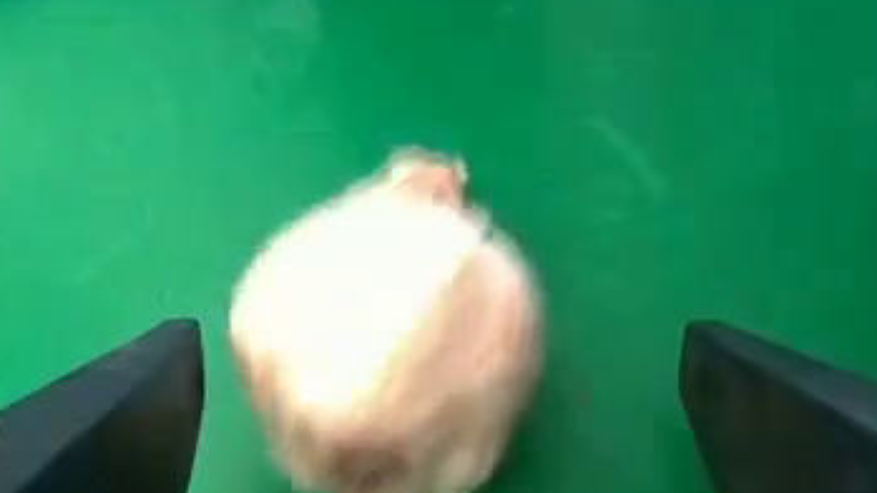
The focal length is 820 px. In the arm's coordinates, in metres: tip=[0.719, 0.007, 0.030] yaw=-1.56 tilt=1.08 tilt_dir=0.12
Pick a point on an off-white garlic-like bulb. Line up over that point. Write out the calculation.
Off-white garlic-like bulb: pixel (390, 333)
Where the gripper would land: (453, 369)
Offset right in the image ≈ -0.006 m
Offset up in the image ≈ -0.004 m
Image right, in the arm's axes = (cos(yaw), sin(yaw)) = (cos(-1.56), sin(-1.56)) = (0.011, -1.000)
Image up, in the arm's axes = (-sin(yaw), cos(yaw)) = (1.000, 0.011)
Move = offset right · image right + offset up · image up = -0.006 · (0.011, -1.000) + (-0.004) · (1.000, 0.011) = (-0.004, 0.006) m
New position = tip + move = (0.719, 0.007) + (-0.004, 0.006) = (0.715, 0.013) m
Distance to move = √((-0.004)² + 0.006²) = 0.007 m
Lined up already (within 0.02 m)? 0.007 < 0.02, so yes
